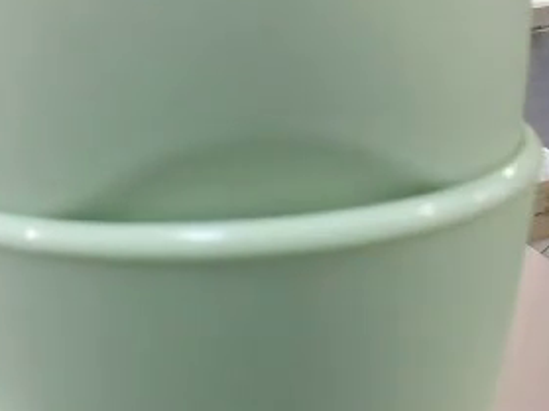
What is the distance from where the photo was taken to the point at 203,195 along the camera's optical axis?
58 millimetres

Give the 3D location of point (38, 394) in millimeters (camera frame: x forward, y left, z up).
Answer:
(67, 24, -19)

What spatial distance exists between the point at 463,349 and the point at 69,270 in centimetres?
4.1

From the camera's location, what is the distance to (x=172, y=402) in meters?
0.06

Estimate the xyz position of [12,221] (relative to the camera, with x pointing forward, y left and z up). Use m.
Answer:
(0.061, 0.024, -0.001)

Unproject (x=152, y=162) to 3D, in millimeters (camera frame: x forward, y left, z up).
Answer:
(57, 10, 4)

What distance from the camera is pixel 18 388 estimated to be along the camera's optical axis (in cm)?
6.8

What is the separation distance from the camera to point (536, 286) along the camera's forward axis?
60.3 cm

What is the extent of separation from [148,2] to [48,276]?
2.5cm

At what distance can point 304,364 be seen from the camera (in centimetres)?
6.2

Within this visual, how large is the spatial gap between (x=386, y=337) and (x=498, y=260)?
0.01 meters

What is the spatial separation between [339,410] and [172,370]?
0.66 inches

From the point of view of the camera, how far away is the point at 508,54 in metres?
0.07

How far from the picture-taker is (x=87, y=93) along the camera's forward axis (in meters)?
0.06

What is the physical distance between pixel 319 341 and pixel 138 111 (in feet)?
0.08

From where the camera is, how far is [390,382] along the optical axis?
67 millimetres

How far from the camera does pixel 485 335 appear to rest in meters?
0.07
